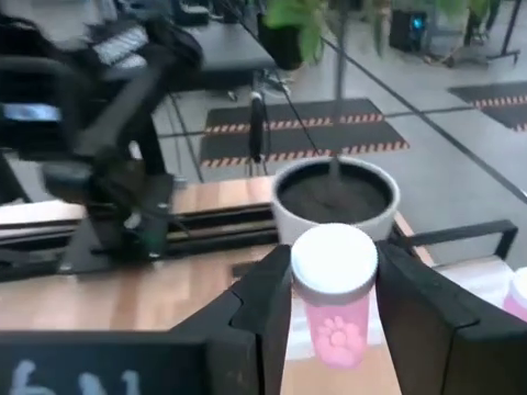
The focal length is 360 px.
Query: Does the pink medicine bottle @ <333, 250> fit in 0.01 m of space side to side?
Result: No
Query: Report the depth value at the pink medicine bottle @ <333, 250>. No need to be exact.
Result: About 11 cm
